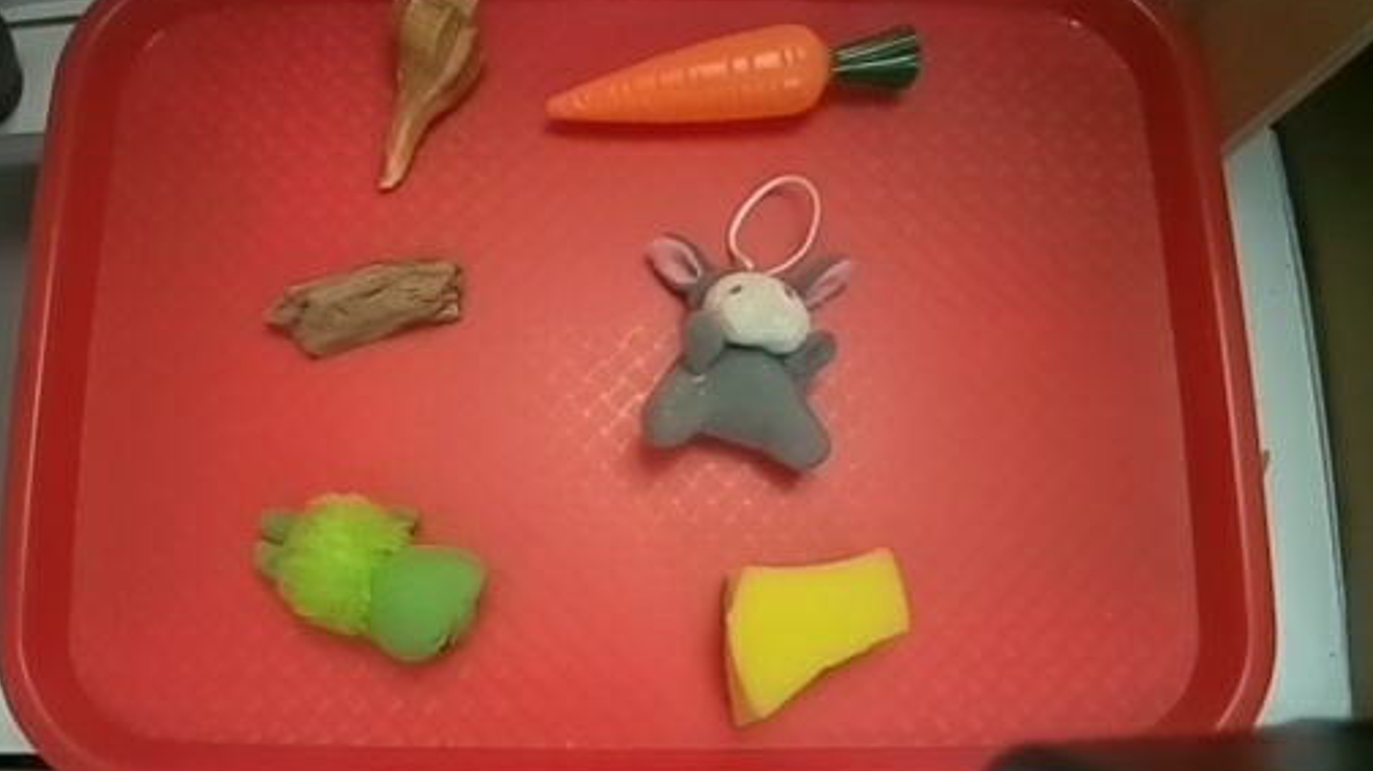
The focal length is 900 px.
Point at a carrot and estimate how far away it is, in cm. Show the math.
Position in the image: (717, 77)
Endpoints: (551, 117), (919, 44)
Span in pixels = sqrt((919 - 551)^2 + (117 - 44)^2) = 375 px
True span ≈ 12.7 cm
Distance from the camera = focal length * true span / span in pixels = 900 * 12.7 / 375 = 30.5 cm
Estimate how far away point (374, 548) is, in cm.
26.9
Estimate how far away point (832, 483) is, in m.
0.30
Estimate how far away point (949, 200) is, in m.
0.31
